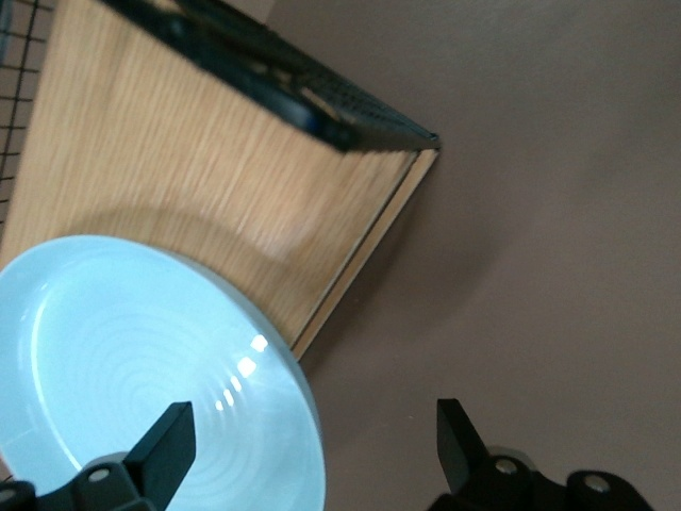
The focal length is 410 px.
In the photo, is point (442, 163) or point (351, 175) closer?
point (351, 175)

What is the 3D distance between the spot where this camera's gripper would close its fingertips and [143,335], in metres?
0.086

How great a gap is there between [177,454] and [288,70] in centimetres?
12.1

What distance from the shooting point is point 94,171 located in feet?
0.575

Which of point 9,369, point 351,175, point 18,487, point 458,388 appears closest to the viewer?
point 18,487

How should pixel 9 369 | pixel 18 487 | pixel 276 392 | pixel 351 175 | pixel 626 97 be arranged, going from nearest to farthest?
pixel 18 487 < pixel 351 175 < pixel 276 392 < pixel 9 369 < pixel 626 97

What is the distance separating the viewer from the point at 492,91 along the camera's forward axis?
10.43 inches

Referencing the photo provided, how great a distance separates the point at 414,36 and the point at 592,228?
0.564 ft

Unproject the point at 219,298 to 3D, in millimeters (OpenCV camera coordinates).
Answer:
(-49, 17, 165)

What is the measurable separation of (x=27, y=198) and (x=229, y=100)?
0.118 metres

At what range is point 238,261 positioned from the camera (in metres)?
0.163

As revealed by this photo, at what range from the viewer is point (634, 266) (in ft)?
0.875

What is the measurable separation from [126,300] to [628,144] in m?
0.295

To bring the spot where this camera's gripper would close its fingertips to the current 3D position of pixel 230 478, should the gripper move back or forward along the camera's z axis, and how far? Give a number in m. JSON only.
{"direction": "forward", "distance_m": 0.027}

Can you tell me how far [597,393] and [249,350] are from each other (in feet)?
0.848

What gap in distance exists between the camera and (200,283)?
0.167 meters

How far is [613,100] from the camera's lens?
24.8 centimetres

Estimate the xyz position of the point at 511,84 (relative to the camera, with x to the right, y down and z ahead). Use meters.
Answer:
(0.107, -0.110, 0.261)

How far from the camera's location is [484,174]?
0.278 meters

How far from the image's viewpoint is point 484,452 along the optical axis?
11.4 cm

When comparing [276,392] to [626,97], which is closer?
[276,392]

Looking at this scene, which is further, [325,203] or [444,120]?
[444,120]

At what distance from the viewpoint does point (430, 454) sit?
0.340m

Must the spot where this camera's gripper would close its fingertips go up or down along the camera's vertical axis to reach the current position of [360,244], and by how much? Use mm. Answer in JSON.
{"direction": "up", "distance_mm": 64}

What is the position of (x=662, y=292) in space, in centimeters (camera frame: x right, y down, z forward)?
(20.8, 2.3, 26.6)

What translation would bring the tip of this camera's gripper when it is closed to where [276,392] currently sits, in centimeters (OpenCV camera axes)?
(-1.7, -0.4, 0.6)

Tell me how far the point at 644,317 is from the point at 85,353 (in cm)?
33.6
